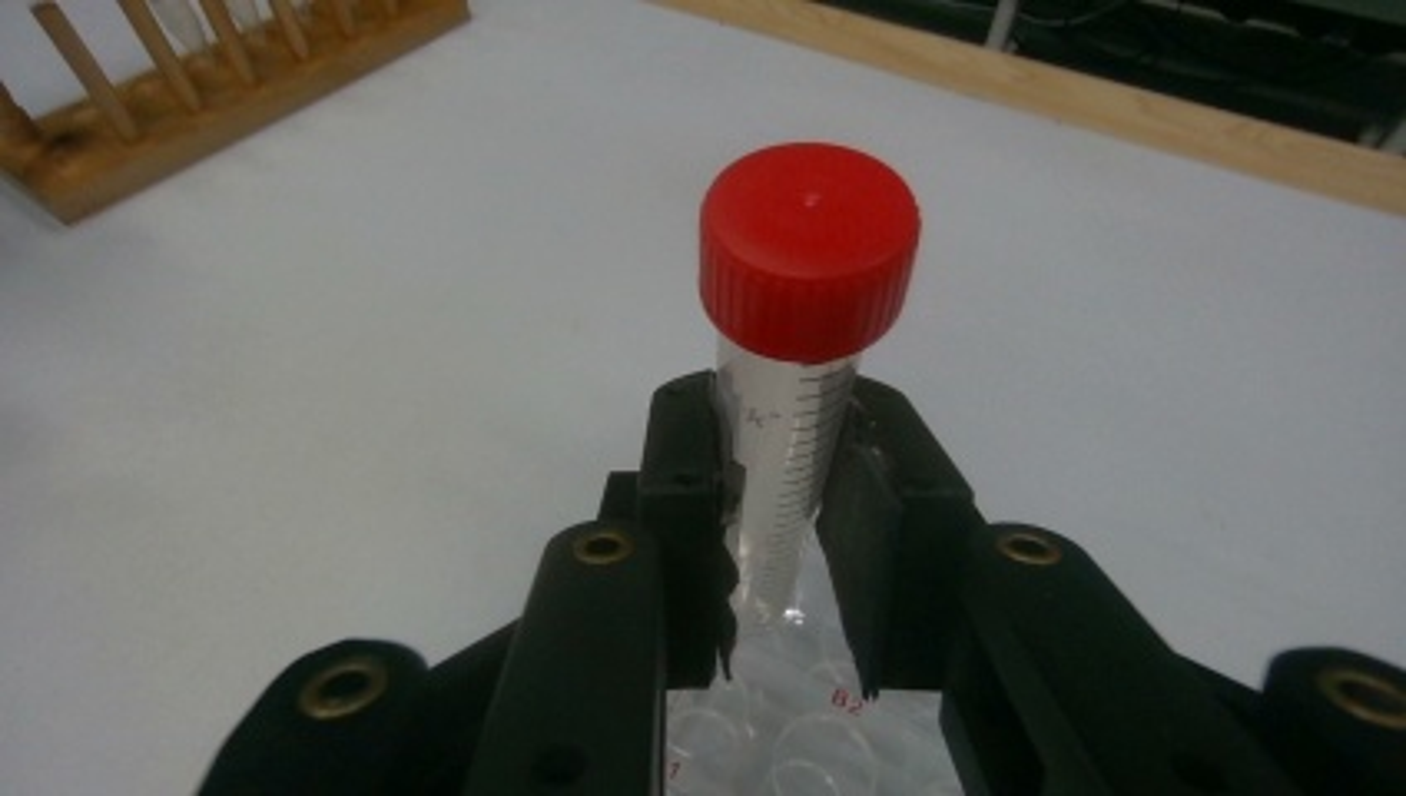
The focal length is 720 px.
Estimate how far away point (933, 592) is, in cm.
7.6
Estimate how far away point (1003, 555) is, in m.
0.07
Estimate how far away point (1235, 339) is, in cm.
27.8
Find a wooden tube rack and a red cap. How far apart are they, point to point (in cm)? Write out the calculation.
Wooden tube rack: at (84, 154), depth: about 32.2 cm
Red cap: at (807, 207), depth: about 5.4 cm
Difference across the image: about 30.1 cm
Depth difference = 32.2 - 5.4 = 26.8 cm
Straight-line distance = sqrt(difference across the image^2 + depth difference^2) = sqrt(30.1^2 + 26.8^2) = 40.3 cm
